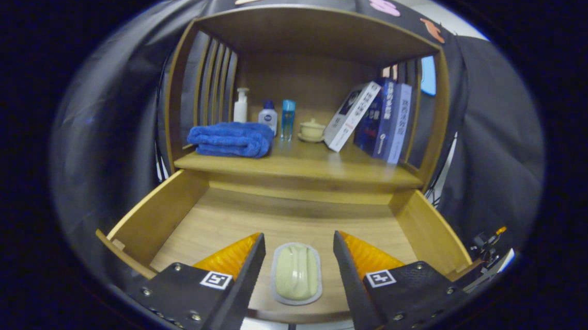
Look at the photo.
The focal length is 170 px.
What's the straight distance from the folded blue towel near (231, 140) over to the grey oval dish near (297, 273)? Tell me briefly.
My estimate is 29 cm.
Say the depth of the saucer near (312, 140). Tell me briefly.
Roughly 50 cm from the viewpoint.
Can you tell how far the wooden drawer near (163, 215) is from the camera? Tell me briefly.
It's about 22 cm away.
Find the depth of the grey oval dish near (297, 273). Tell me briefly.
It's 19 cm away.
What's the camera depth reading for the point at (403, 202)? Tell me briefly.
Depth: 33 cm.
Estimate, in the real 3D scene, the distance from the white pump bottle near (241, 106) to the wooden drawer near (163, 215). Tell me briefly.
Around 42 cm.
